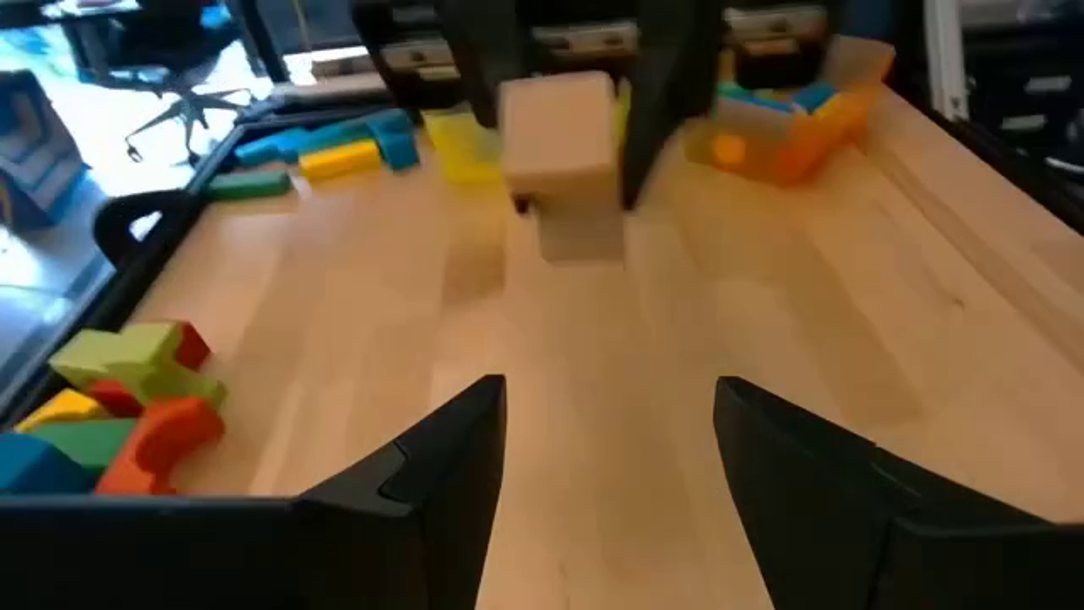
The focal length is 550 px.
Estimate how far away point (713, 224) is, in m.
0.435
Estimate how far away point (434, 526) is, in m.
0.063
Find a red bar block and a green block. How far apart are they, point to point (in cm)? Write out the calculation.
Red bar block: pixel (178, 426), depth ≈ 30.8 cm
Green block: pixel (249, 185), depth ≈ 52.2 cm
Gap in the image plane ≈ 20.0 cm
Depth gap = 52.2 - 30.8 = 21.4 cm
Total distance = √(gap in the image plane² + depth gap²) = √(20.0² + 21.4²) = 29.3 cm
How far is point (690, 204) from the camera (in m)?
0.460
